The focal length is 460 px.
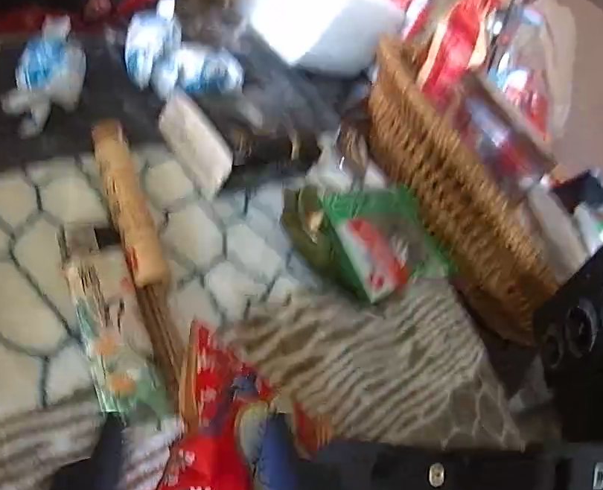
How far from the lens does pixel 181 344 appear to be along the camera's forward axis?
15.9 centimetres

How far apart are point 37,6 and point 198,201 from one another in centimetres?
14.3

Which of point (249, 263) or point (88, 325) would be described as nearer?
point (88, 325)

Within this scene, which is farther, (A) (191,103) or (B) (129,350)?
(A) (191,103)

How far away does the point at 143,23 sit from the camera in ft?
0.717

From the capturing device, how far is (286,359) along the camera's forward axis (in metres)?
0.193

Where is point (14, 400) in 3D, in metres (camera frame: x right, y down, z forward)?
(-0.088, 0.047, 0.116)

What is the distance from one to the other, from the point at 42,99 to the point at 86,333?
0.117 m

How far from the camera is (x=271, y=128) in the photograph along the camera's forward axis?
23.2 centimetres

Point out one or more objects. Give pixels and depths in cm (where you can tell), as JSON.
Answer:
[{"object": "red snack packet", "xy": [225, 466]}, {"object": "slim patterned packet", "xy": [109, 328], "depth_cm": 14.4}, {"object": "wicker basket", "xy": [444, 179]}, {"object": "bamboo whisk", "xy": [129, 211], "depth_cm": 17.1}]

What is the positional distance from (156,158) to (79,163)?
0.040m

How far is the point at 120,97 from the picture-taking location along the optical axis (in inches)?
8.86

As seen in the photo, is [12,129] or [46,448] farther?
[12,129]

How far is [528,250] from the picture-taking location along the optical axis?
275 millimetres

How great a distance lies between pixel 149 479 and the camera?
0.128 metres

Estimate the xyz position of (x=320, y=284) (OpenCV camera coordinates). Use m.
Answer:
(0.010, 0.019, 0.232)

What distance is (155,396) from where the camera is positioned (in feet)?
0.461

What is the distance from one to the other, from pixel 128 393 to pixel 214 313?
2.17 inches
